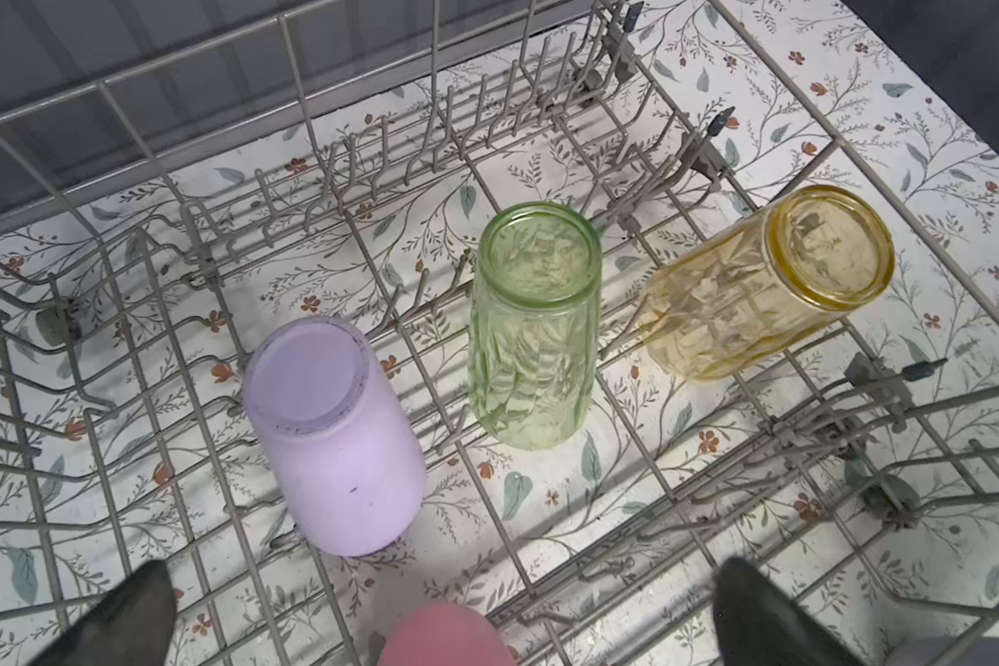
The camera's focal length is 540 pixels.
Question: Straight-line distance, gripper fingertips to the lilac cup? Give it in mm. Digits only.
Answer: 143

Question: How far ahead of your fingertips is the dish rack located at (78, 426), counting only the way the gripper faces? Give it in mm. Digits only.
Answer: 244

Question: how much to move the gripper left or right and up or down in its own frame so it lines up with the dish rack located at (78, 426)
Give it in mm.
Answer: 263 left, 179 down

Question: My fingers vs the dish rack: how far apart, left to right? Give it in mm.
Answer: 263 left

